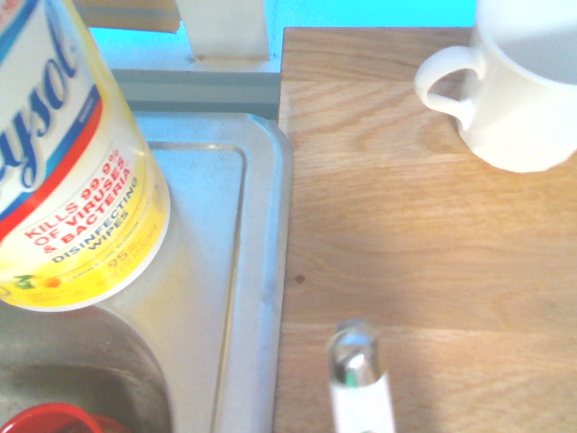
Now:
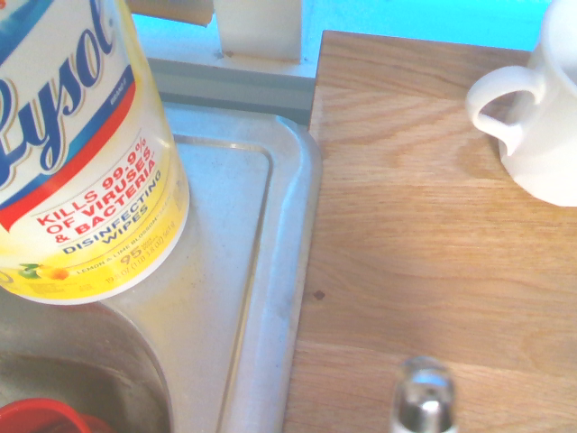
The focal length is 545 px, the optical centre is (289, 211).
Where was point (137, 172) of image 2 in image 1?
[113, 181]
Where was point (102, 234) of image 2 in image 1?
[87, 241]
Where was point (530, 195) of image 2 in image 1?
[489, 165]
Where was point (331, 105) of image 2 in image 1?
[297, 98]
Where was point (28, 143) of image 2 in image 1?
[8, 166]
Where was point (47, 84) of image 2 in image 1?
[18, 112]
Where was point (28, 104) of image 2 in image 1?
[3, 132]
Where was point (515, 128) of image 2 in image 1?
[466, 104]
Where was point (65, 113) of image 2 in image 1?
[38, 135]
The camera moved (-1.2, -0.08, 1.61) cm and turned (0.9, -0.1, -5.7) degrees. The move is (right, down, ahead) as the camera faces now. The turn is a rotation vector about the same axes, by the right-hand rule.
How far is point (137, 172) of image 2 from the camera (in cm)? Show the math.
In image 1: (113, 181)
Lens distortion: small
With the camera's turn undone = (113, 181) rotated by (-0.9, 0.1, 5.7) degrees = (118, 172)
Shift in x = 118 − 137 = -19 px
Pixels from centre = 118 − 289 = -171 px
Depth = (focal length × move right − pixels from centre × move ahead) ÷ shift = (545 × (-1.2) − (-171) × 1.61) ÷ (-19) = (-654 − (-275.31)) ÷ (-19) = -378.69 ÷ (-19) = 19.9 cm
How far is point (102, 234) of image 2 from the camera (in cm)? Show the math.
In image 1: (87, 241)
Lens distortion: small
With the camera's turn undone = (87, 241) rotated by (-0.9, 0.1, 5.7) degrees = (86, 229)
Shift in x = 86 − 102 = -16 px
Pixels from centre = 86 − 289 = -203 px
Depth = (focal length × move right − pixels from centre × move ahead) ÷ shift = (545 × (-1.2) − (-203) × 1.61) ÷ (-16) = (-654 − (-326.83)) ÷ (-16) = -327.17 ÷ (-16) = 20.4 cm
